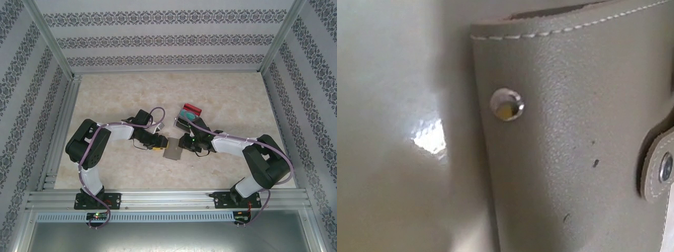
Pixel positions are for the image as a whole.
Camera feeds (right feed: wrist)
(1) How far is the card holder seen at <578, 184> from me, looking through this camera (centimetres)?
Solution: Around 9.3 cm
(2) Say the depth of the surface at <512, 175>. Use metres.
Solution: Around 0.087 m
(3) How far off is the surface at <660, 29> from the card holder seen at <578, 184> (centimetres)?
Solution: Around 5.1 cm
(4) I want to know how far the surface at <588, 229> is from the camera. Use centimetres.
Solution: Around 10.1 cm
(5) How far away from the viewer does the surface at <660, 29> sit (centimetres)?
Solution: Around 10.9 cm
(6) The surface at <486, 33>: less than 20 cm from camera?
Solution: Yes
